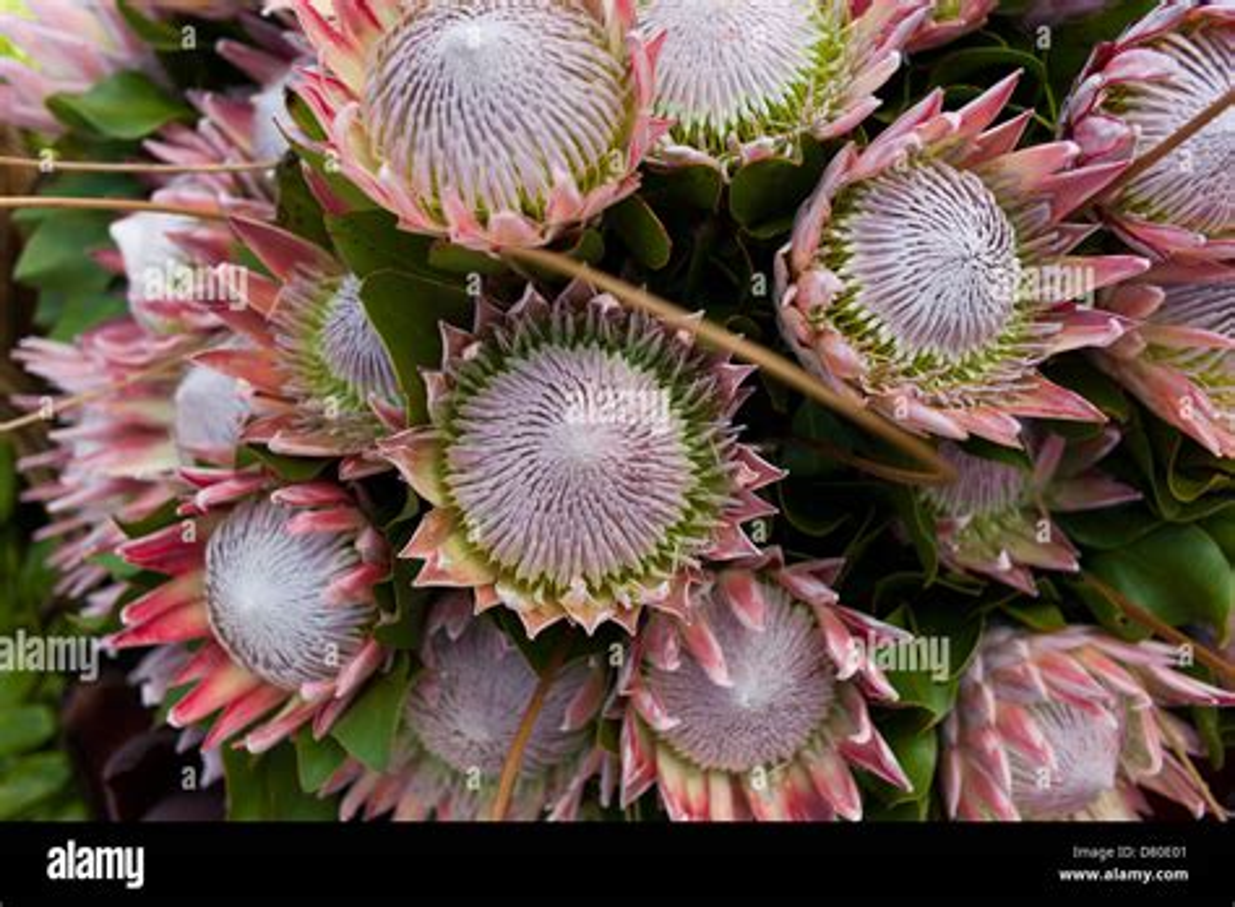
* **camera depth of the flower stem at pixel x=751, y=355 (m):** 0.832
* **the pink and white flower at pixel x=949, y=272 camera depth (m):** 0.870
* **depth of the surface at x=790, y=139 (m):** 0.896
* **estimated depth of the green leaf at pixel x=412, y=327 (m):** 0.908
